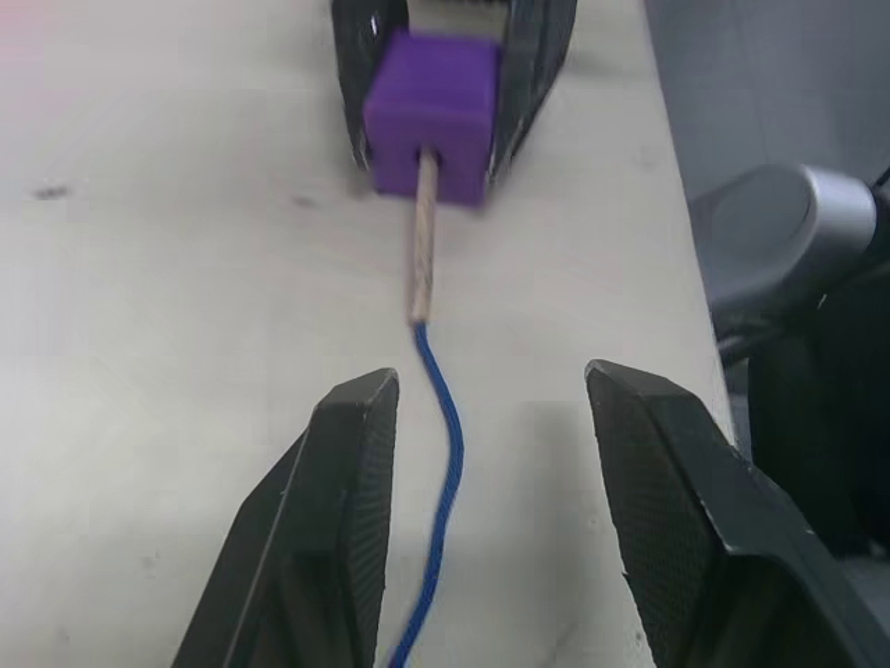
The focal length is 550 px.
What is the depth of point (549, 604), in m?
0.106
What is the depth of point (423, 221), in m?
0.141
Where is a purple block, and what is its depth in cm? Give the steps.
Position in the image: (431, 98)
Opposite edges: (365, 107), (493, 125)
Size in pixels = √((493 - 365)² + (125 - 107)²) = 129 px
Actual size ≈ 3.2 cm
Depth = focal length × actual size / size in pixels = 550 × 3.2 / 129 = 13.6 cm
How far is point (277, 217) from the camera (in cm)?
15.1
